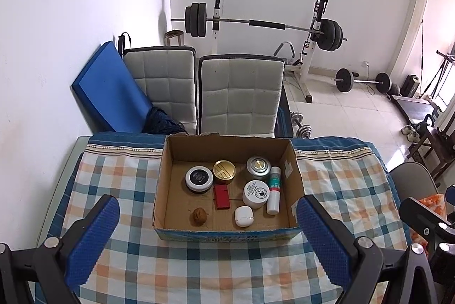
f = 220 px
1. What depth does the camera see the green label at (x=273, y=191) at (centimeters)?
Depth: 53 centimeters.
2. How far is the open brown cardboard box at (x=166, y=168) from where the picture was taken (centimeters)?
Maybe 55 centimeters.
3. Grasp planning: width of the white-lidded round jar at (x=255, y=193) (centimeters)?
7 centimeters
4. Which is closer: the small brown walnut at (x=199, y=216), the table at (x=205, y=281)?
The table is closest.
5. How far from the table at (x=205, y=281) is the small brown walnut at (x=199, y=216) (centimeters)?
They're about 16 centimeters apart.
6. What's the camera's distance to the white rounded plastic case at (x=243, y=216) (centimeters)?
I'd estimate 49 centimeters.
